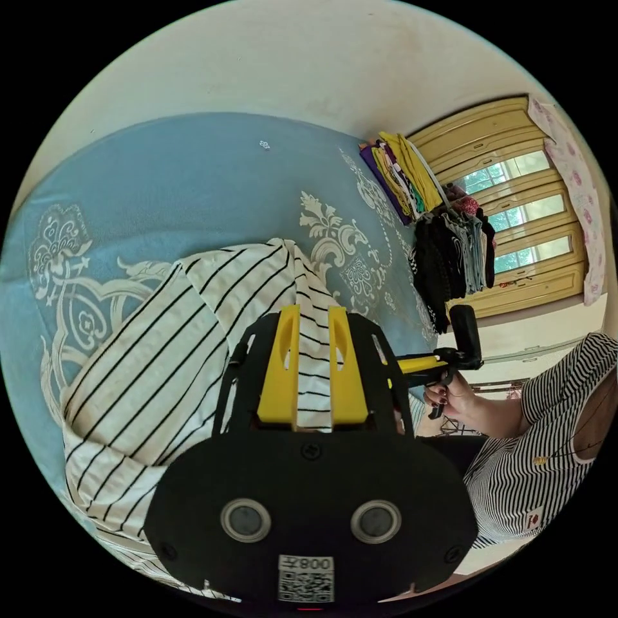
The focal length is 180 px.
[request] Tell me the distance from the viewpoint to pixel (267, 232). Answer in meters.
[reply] 0.212 m
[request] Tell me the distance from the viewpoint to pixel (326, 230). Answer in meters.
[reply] 0.288 m
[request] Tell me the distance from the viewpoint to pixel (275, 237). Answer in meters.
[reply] 0.219 m
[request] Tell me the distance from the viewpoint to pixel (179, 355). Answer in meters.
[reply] 0.130 m
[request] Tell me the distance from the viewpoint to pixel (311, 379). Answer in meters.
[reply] 0.210 m
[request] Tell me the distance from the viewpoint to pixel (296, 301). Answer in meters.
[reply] 0.214 m
